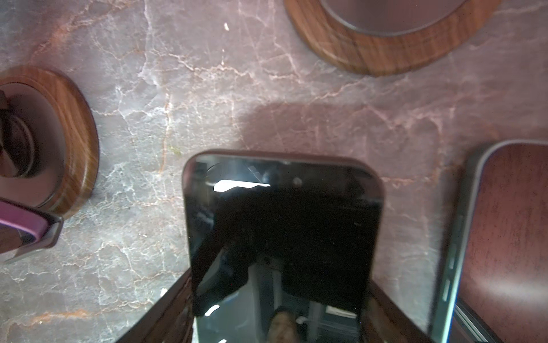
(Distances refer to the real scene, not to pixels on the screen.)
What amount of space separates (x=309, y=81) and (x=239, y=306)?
103 mm

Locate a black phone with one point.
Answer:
(282, 237)

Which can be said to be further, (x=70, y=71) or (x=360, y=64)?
(x=70, y=71)

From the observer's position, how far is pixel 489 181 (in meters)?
0.077

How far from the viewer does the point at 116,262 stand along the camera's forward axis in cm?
12.2

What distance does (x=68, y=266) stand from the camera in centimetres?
12.9

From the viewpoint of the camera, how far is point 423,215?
0.291 ft

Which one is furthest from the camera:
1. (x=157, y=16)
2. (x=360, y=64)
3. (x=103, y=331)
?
(x=103, y=331)

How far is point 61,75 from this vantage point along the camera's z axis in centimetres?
11.8

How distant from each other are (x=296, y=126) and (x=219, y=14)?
6.8 centimetres

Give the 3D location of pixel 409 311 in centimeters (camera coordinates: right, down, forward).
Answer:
(6.7, 6.5, 9.2)

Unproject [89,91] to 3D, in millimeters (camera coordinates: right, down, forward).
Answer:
(-110, -42, 117)

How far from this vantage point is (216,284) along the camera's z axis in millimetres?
85

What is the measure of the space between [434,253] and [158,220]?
0.144m

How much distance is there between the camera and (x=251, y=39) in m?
0.097

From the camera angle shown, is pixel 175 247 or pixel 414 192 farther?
pixel 175 247

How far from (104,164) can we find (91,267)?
2.56 inches

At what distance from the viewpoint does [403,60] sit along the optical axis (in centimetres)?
8.2
